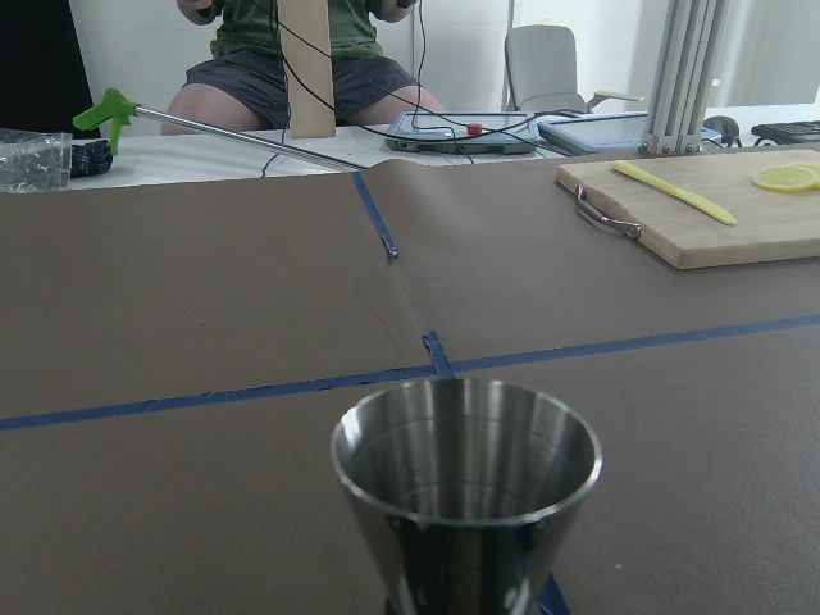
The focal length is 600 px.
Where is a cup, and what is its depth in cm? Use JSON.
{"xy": [468, 474], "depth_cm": 20.4}
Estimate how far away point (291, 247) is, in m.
0.504
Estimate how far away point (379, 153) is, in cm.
115.2
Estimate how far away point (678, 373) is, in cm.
34.6
